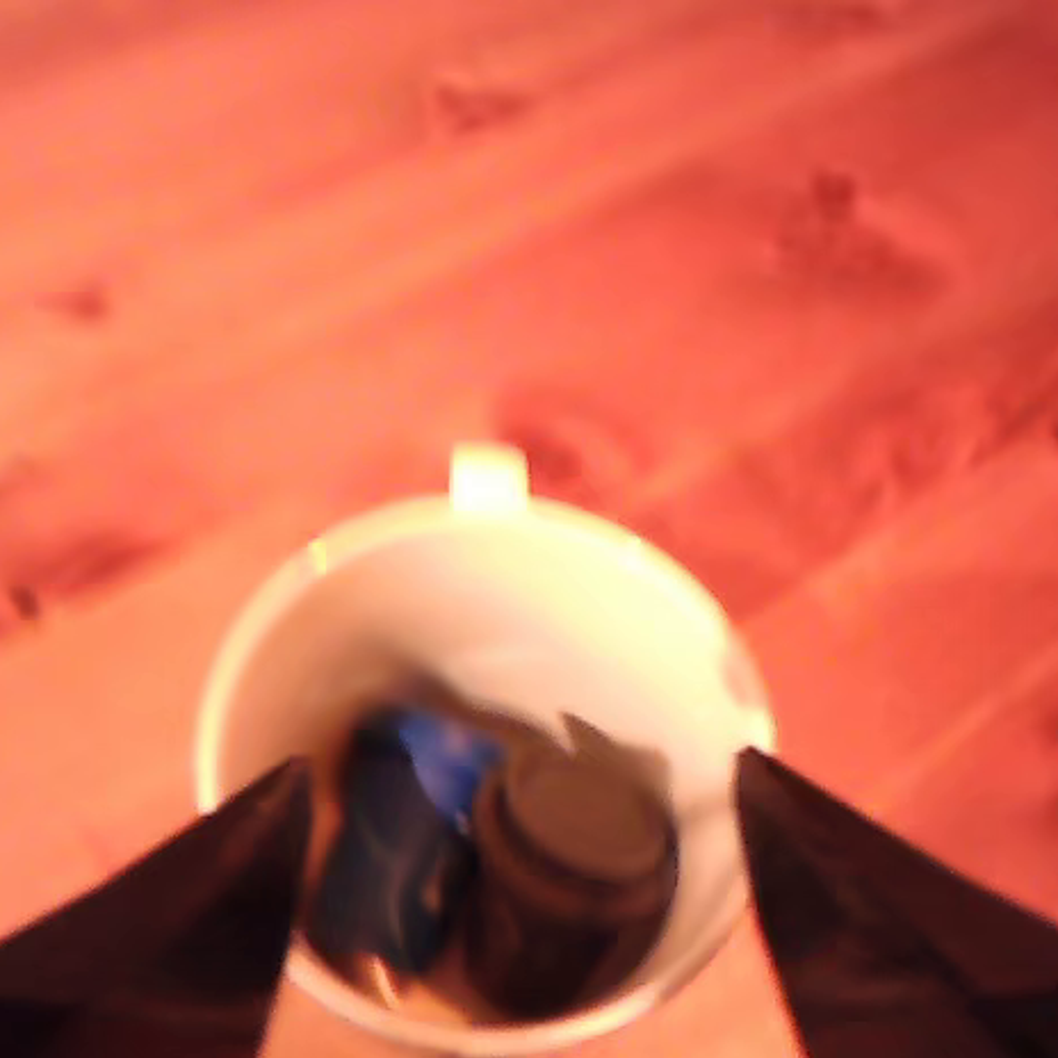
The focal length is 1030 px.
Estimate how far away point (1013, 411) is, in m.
0.298
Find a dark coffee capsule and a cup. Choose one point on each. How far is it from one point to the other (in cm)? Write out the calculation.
Dark coffee capsule: at (575, 837), depth ≈ 16.8 cm
Cup: at (534, 605), depth ≈ 18.1 cm
Difference in the image plane ≈ 3.8 cm
Depth difference = 18.1 - 16.8 = 1.3 cm
Straight-line distance = √(difference in the image plane² + depth difference²) = √(3.8² + 1.3²) = 4.0 cm
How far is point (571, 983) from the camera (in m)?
0.167
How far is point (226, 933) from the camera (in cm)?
9.9
